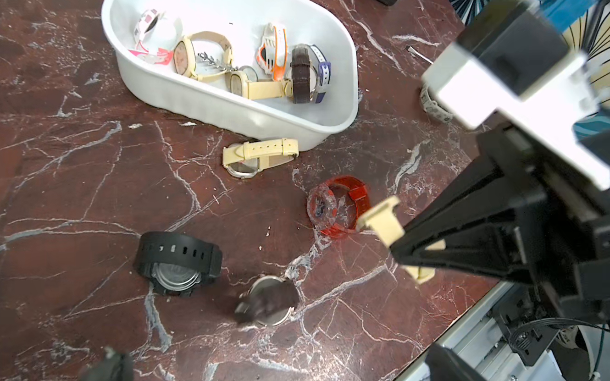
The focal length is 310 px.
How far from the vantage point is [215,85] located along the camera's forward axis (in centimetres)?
32.5

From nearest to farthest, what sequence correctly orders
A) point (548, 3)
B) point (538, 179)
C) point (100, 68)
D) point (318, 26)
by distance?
point (548, 3), point (538, 179), point (100, 68), point (318, 26)

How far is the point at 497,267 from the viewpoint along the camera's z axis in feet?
0.657

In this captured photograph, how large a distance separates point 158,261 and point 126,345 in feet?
0.262

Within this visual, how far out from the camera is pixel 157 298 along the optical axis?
9.36 inches

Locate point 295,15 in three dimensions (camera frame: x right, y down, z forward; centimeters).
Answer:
(-1.3, -19.4, 36.3)

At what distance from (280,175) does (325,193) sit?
0.056 meters

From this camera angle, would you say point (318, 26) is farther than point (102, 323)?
Yes

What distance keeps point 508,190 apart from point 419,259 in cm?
6.6

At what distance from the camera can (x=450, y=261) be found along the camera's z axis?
0.208 meters

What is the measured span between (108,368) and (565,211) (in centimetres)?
19.9

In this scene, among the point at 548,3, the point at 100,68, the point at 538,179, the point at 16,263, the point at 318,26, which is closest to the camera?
the point at 548,3

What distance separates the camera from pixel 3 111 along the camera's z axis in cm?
22.9

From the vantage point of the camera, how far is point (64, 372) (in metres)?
0.196

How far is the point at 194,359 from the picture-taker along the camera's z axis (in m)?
0.236

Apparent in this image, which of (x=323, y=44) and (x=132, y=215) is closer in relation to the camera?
(x=132, y=215)

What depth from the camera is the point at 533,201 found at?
0.164 meters

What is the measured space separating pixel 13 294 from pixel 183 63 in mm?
226

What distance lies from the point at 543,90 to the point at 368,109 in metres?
0.305

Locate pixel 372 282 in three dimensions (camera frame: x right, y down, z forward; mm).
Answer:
(71, 93, 341)

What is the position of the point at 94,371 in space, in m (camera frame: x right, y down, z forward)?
(-0.055, 0.044, 0.076)

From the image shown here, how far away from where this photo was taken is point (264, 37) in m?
0.372

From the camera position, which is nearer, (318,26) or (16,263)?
(16,263)
